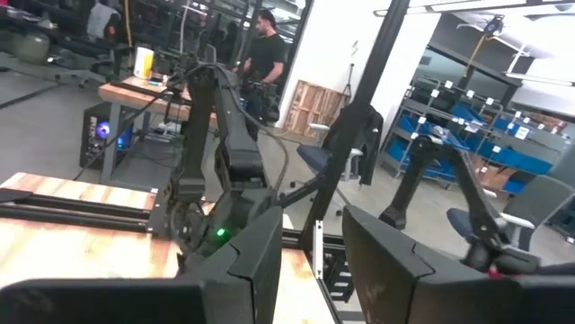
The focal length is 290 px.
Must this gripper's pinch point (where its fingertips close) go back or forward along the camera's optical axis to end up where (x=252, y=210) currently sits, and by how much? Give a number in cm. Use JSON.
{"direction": "forward", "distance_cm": 30.1}

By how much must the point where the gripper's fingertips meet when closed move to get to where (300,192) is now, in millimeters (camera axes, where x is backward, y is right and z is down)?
(-663, 20, 53)

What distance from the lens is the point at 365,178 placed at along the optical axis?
8.848ft

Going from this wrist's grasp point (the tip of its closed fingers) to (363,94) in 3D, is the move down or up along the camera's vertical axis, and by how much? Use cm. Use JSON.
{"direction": "up", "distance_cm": 18.3}

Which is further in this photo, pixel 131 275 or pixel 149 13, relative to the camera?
pixel 149 13

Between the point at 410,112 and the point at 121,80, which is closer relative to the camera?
the point at 121,80

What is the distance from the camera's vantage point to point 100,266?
0.572 m

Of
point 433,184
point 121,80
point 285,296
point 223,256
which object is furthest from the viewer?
point 433,184

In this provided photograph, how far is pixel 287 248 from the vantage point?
82.4 cm

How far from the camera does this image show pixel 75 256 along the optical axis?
0.576 m

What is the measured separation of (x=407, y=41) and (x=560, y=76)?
260.2 cm

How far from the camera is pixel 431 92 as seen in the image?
14.571 feet

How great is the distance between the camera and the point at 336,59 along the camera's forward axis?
4.686 m

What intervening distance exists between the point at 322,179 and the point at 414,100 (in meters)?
4.292

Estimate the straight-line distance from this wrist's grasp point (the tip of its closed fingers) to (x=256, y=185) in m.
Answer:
0.362

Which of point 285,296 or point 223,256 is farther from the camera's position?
point 285,296

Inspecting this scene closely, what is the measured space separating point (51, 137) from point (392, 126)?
4372mm

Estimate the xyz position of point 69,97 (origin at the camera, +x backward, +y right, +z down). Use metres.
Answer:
(-3.577, -2.726, -0.833)

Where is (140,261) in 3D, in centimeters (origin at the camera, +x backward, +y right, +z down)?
(-61.7, -31.7, 20.6)

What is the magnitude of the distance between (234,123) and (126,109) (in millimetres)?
1707

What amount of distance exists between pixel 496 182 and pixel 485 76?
1802 millimetres

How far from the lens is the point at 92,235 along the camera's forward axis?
0.641 m

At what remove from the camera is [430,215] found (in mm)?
3720

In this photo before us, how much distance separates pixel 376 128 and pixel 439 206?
7.436 ft

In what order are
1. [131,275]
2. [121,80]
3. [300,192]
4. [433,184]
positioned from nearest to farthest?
[131,275] → [300,192] → [121,80] → [433,184]

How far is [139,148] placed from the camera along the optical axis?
99.23 inches

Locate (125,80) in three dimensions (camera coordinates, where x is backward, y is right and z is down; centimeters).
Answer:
(-192.3, -109.1, -56.0)
